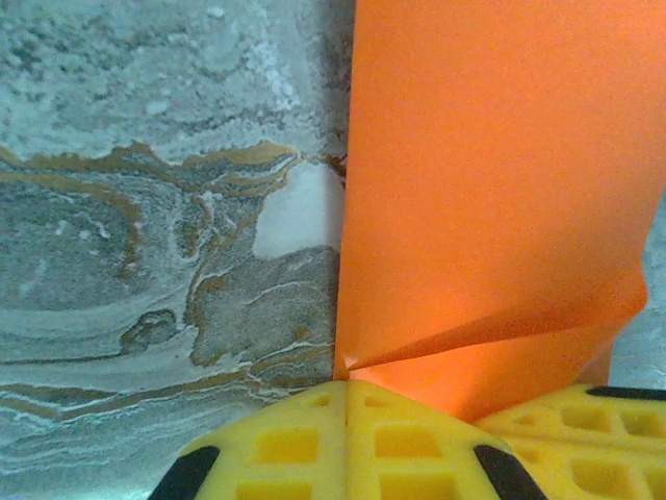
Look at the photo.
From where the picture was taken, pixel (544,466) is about 0.09 metres away.
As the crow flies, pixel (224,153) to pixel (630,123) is 0.09 metres.
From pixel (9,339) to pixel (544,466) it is 0.10 metres.
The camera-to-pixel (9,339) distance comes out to 0.06 metres.
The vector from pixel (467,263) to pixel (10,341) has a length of 0.09 metres.
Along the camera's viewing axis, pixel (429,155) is 0.08 metres out.
